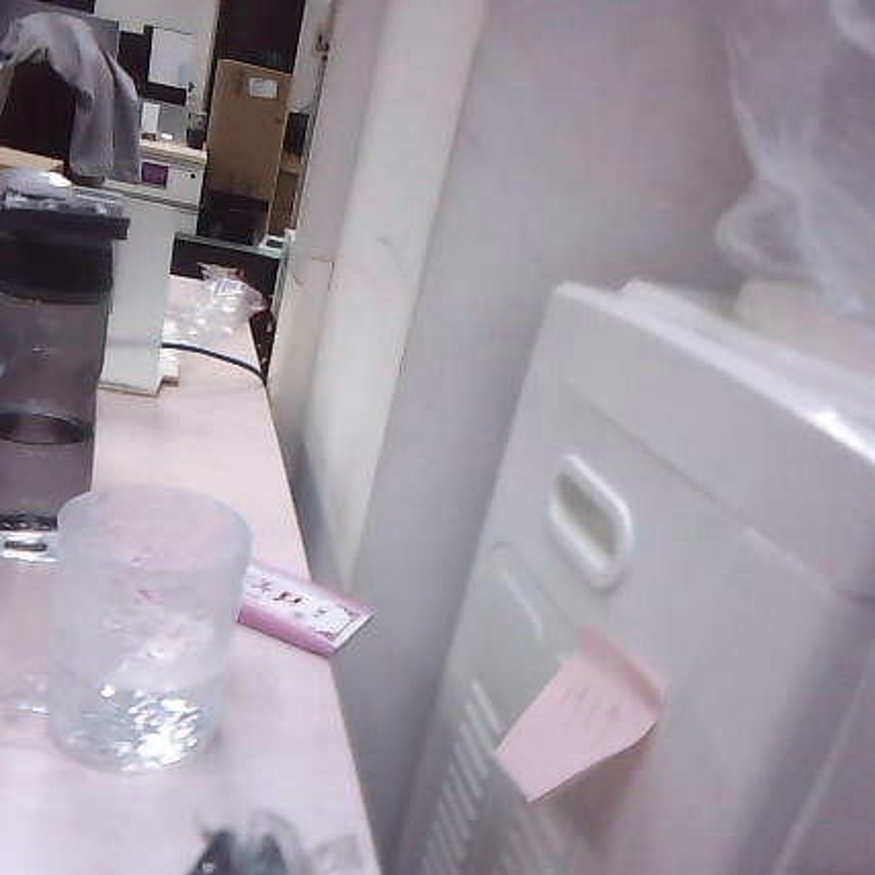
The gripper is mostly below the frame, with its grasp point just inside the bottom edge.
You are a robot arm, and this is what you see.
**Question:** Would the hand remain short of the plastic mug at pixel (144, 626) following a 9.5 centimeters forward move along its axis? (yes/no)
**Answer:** yes

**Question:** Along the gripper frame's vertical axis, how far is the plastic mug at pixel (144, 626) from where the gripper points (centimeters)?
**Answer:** It's 14.6 centimeters down.

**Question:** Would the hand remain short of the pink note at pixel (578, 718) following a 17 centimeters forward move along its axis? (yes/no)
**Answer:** yes

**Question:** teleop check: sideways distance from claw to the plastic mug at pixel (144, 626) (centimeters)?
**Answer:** Probably 6.6 centimeters to the left.

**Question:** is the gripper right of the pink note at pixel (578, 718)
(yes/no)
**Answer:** no

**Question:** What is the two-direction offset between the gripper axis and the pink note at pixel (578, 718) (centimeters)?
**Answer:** It's 11.6 centimeters to the right and 20.3 centimeters down.

